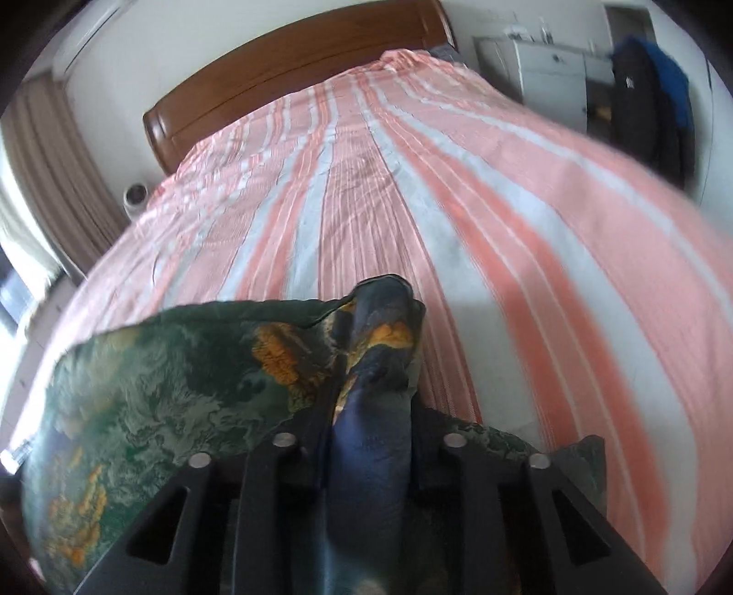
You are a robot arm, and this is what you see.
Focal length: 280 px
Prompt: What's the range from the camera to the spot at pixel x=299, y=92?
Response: Roughly 1.023 meters.

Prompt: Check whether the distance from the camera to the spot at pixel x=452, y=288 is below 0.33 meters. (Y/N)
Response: Y.

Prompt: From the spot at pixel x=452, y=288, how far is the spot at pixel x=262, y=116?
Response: approx 1.359 meters

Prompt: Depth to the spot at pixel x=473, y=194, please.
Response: It's roughly 0.231 meters from the lens.

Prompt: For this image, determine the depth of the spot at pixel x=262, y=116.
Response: About 1.012 meters from the camera.

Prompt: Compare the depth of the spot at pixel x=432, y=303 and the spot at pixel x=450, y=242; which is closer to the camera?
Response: It's the spot at pixel x=432, y=303.

